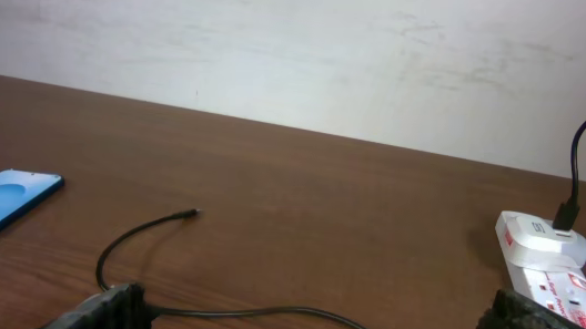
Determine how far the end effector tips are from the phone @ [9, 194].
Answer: Around 43.7 centimeters
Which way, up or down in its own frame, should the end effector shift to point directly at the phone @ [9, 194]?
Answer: Down
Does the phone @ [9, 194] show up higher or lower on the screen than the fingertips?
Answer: Higher
